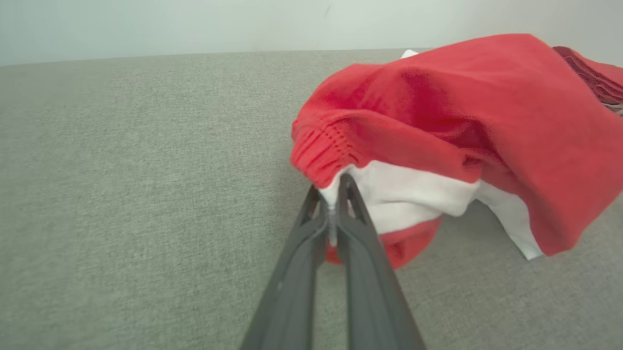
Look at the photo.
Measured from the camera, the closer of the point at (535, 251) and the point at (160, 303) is the point at (160, 303).
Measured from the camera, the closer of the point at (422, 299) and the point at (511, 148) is the point at (511, 148).
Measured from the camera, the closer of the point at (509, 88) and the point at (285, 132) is the point at (509, 88).
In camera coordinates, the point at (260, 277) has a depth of 14 cm.
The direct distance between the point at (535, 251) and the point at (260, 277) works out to 17 cm.
